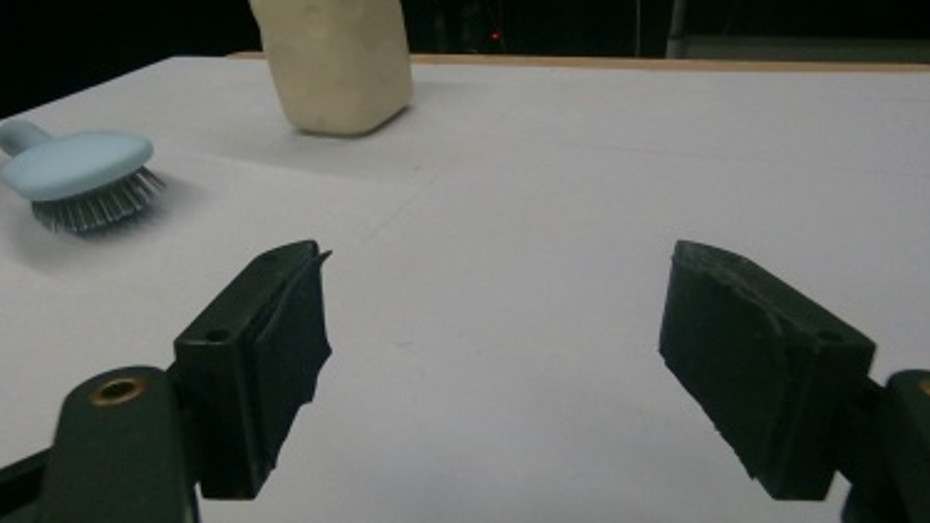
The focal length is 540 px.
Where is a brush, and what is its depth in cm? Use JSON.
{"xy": [80, 174], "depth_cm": 27.2}
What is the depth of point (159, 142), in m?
0.424
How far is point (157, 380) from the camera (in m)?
0.067
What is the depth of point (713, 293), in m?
0.085
